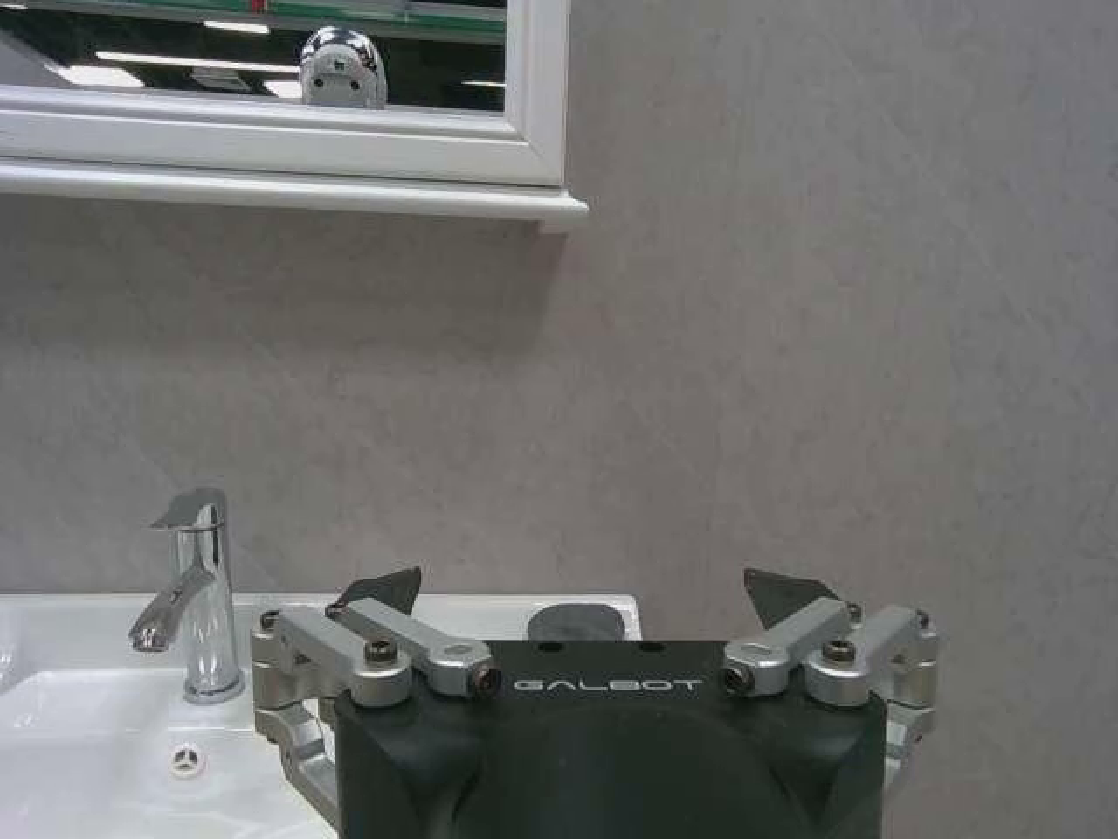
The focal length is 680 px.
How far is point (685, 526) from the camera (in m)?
0.701
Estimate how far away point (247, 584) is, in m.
0.665
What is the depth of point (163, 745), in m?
0.556
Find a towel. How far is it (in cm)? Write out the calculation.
Pixel: (577, 619)
Edges: (528, 623), (624, 623)
Size in pixels = 624 - 528 = 96 px
Physical size: about 9.0 cm
Depth = focal length * physical size / size in pixels = 680 * 9.0 / 96 = 63.8 cm
